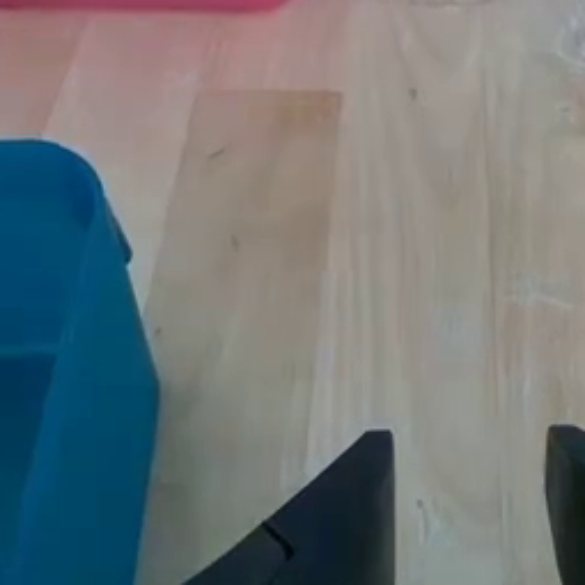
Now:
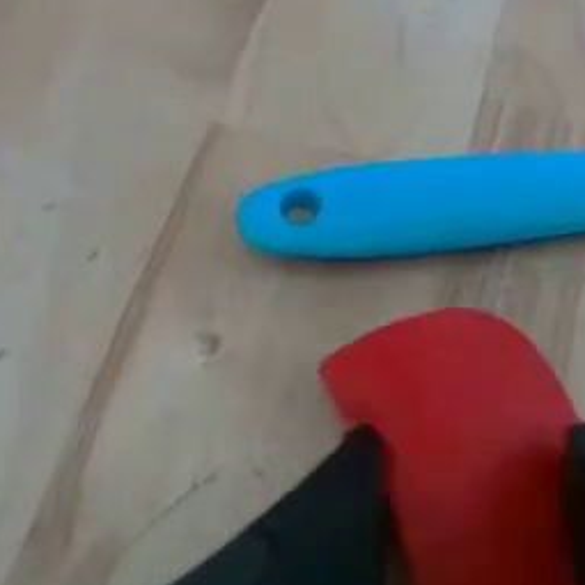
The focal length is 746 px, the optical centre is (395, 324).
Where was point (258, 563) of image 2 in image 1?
on the gripper
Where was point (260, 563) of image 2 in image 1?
on the gripper
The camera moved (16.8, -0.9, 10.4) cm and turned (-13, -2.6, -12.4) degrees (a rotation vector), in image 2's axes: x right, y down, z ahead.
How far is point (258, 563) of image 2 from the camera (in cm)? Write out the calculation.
In image 1: it moves with the camera, so can't triangulate
Depth by eye ≈ 6.6 cm
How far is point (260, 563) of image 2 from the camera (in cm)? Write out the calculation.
In image 1: it moves with the camera, so can't triangulate
Depth by eye ≈ 6.6 cm
